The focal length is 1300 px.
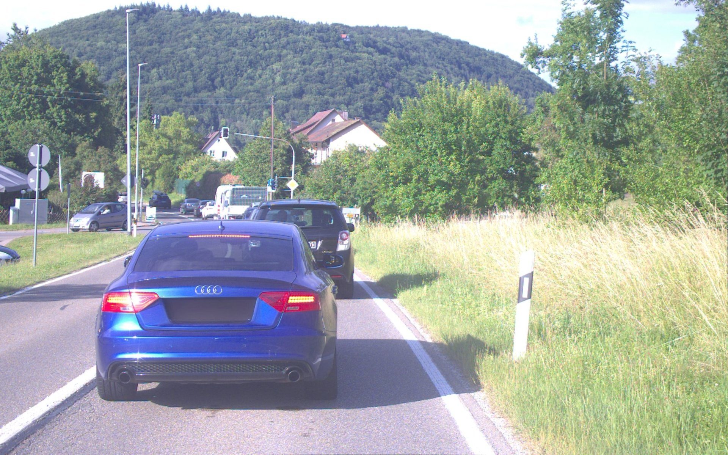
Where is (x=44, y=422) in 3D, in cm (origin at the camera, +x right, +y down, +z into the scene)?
(-220, 137, 900)

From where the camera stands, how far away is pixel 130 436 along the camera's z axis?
28.3ft

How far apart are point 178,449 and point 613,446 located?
8.76 ft

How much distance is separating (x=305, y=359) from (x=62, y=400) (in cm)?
222

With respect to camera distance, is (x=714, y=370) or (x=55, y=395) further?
(x=55, y=395)

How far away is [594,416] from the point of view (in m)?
8.43

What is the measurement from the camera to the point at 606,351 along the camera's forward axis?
1151cm

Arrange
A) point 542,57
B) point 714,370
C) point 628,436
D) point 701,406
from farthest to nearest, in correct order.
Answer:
point 542,57 → point 714,370 → point 701,406 → point 628,436

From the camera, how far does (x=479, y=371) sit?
37.5ft

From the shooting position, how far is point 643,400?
27.1 feet

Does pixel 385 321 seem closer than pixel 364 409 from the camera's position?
No

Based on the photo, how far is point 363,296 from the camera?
20957 millimetres

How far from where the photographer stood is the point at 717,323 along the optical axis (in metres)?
10.8

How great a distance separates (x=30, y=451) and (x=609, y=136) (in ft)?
78.9

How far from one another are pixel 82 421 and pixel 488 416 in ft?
9.48

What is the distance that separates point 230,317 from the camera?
29.6 ft

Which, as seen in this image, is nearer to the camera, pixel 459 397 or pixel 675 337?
pixel 459 397

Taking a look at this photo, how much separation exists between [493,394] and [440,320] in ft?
17.4

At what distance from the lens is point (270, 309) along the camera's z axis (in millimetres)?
9010

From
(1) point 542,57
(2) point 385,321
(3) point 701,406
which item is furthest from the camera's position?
(1) point 542,57

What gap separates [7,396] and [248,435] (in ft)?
8.30

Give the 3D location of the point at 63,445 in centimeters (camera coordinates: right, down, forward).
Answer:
(-188, 140, 819)

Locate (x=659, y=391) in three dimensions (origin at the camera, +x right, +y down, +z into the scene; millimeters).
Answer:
(2000, 1128, 8730)
